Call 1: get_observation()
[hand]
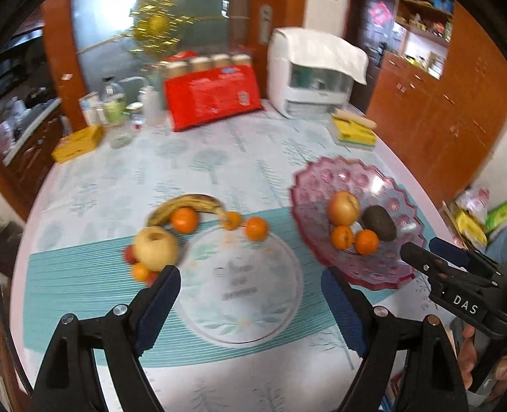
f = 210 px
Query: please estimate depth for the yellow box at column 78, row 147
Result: Approximately 45.7 centimetres
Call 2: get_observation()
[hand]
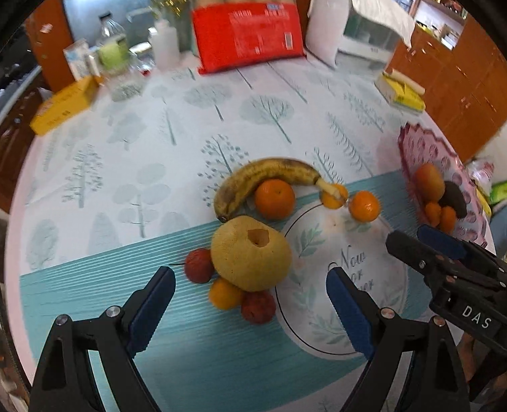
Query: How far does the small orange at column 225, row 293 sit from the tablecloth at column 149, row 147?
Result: Approximately 23.2 centimetres
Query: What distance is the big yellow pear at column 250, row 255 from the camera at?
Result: Approximately 15.6 centimetres
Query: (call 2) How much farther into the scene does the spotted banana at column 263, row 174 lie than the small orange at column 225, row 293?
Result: Approximately 5.9 centimetres
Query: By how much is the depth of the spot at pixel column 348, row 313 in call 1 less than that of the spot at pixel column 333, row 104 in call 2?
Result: 28.3 centimetres
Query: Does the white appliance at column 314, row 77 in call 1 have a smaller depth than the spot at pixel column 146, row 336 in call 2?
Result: No
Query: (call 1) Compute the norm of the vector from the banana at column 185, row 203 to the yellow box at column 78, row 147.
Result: Approximately 48.3 centimetres
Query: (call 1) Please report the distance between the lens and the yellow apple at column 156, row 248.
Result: Approximately 25.6 centimetres
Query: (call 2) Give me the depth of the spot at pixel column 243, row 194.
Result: Approximately 21.5 centimetres
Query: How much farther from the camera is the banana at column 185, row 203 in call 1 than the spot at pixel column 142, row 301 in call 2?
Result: 27.0 centimetres
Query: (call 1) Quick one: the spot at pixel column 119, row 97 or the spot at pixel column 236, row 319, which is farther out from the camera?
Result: The spot at pixel column 119, row 97
